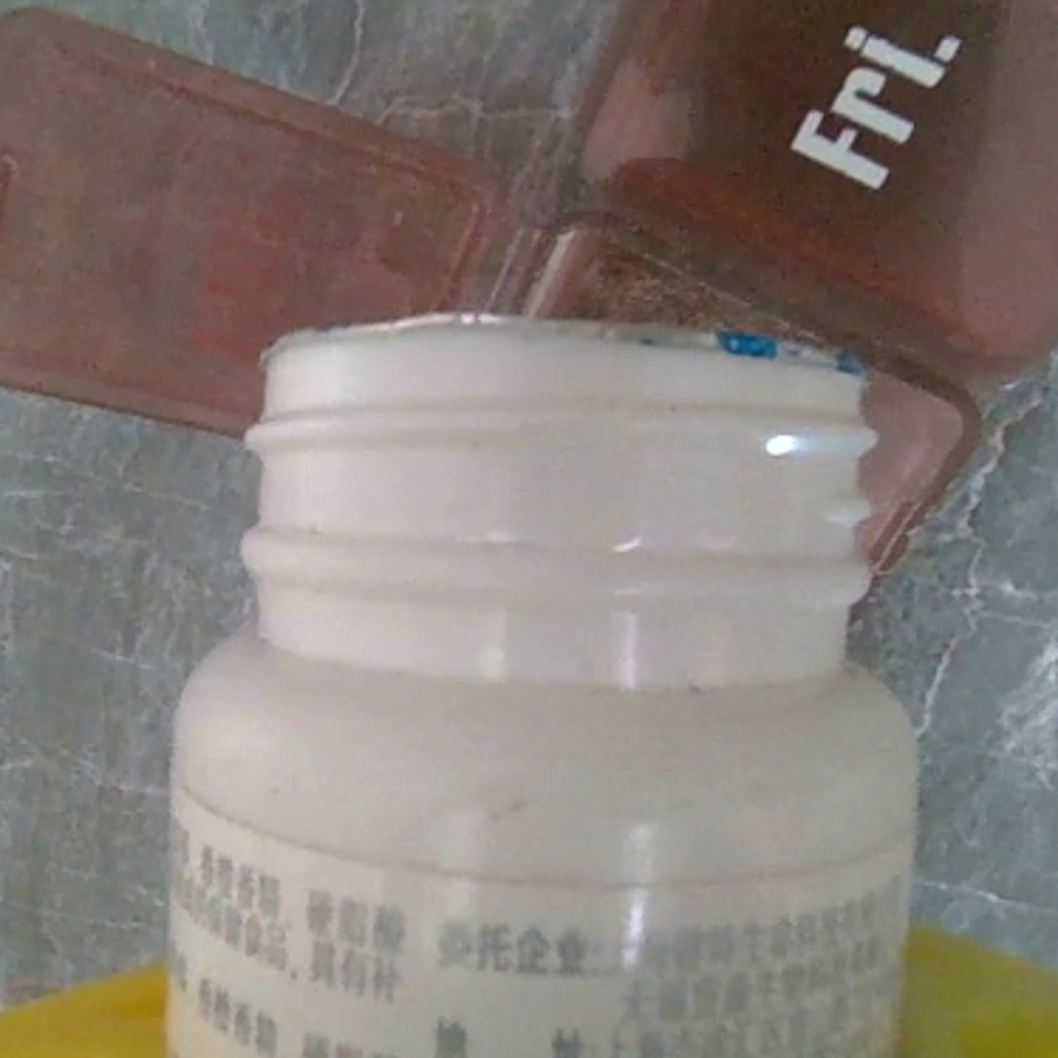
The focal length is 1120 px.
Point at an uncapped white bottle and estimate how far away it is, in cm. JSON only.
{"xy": [550, 807], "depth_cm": 5.3}
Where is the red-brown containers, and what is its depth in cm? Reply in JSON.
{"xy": [900, 131], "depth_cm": 7.8}
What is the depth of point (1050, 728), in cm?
11.8
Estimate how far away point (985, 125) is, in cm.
7.7
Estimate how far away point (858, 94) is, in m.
0.077
